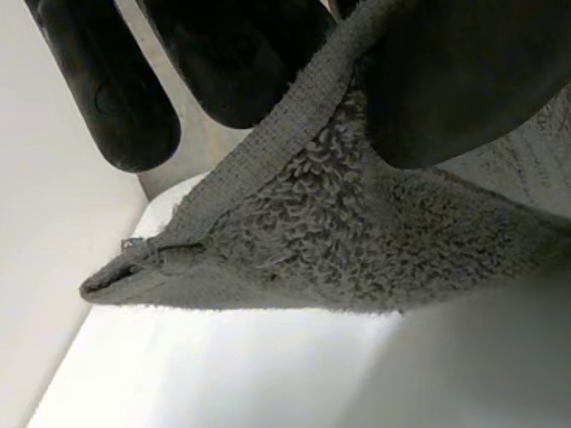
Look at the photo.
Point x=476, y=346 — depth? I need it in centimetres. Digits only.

28.1

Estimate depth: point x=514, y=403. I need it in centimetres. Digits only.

25.2

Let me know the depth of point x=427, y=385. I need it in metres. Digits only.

0.273

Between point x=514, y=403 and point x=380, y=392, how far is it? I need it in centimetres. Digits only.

5.8

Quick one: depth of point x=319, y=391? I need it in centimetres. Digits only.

29.2

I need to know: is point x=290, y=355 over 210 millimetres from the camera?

Yes

